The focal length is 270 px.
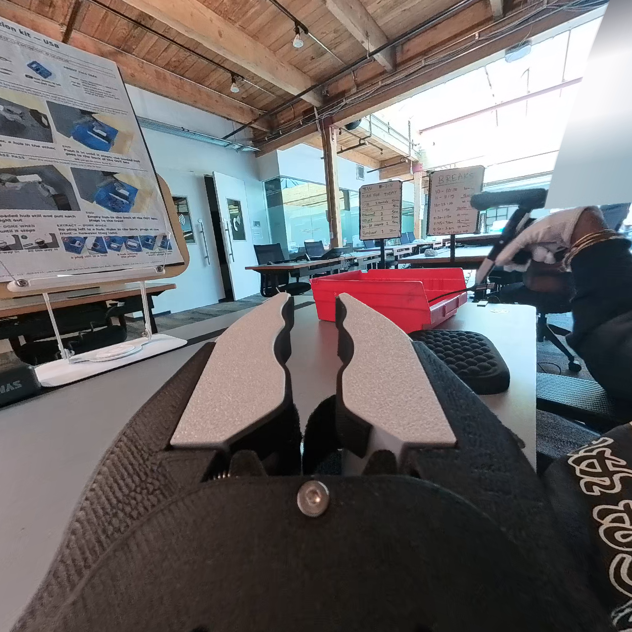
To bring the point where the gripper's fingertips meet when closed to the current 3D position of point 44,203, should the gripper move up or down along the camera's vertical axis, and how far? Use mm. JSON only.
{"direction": "up", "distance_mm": 174}

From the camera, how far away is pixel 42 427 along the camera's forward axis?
306 millimetres

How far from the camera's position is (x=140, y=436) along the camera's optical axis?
6.4 centimetres

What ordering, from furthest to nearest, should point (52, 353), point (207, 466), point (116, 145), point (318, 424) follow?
point (52, 353), point (116, 145), point (318, 424), point (207, 466)

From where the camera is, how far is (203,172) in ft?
15.943

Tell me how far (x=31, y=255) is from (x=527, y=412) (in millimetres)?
697

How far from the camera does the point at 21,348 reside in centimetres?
156.3

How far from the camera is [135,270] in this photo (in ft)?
1.645

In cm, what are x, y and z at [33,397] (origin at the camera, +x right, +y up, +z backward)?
(-40.9, -11.8, -38.4)

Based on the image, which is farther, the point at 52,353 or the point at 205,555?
the point at 52,353

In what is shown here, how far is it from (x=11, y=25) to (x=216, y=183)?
4.953 metres

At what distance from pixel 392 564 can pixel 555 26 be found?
4814 mm

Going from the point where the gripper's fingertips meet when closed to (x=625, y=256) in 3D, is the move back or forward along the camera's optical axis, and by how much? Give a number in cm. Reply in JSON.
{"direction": "forward", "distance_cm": 20.8}

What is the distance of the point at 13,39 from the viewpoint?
440mm

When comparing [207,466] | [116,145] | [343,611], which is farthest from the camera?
[116,145]

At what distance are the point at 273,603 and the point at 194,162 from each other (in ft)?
19.137

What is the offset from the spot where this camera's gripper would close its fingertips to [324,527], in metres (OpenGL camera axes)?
(0.002, -0.046, 0.098)

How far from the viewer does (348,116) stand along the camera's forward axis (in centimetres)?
434.8

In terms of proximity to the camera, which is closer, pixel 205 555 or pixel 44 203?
pixel 205 555

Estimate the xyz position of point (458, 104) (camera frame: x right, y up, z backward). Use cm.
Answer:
(243.1, 361.5, -453.9)

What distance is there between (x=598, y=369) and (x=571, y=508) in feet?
0.884

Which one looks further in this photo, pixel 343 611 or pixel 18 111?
pixel 18 111

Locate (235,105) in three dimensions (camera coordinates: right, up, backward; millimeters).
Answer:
(-1383, 3625, -4574)

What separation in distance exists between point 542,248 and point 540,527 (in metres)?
0.563

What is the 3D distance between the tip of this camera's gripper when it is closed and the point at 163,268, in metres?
0.507

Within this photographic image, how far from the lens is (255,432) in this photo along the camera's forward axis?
0.215 ft

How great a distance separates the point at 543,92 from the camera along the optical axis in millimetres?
4118
